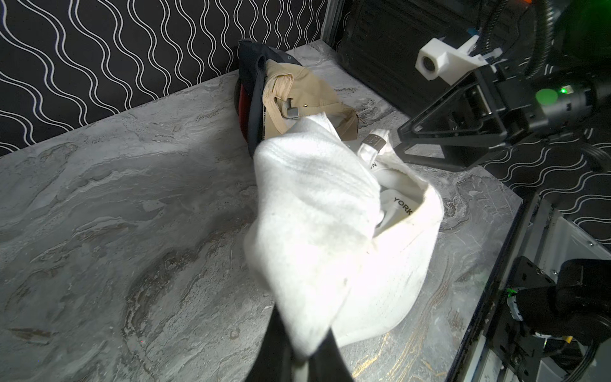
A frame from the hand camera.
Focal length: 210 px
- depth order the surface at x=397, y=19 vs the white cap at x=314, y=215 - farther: the surface at x=397, y=19
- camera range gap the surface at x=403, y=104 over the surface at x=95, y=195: 226 millimetres
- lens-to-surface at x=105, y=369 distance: 256 millimetres
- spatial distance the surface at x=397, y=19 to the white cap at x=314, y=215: 557 millimetres
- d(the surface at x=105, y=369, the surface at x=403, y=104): 724 millimetres
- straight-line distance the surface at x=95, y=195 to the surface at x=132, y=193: 53 millimetres
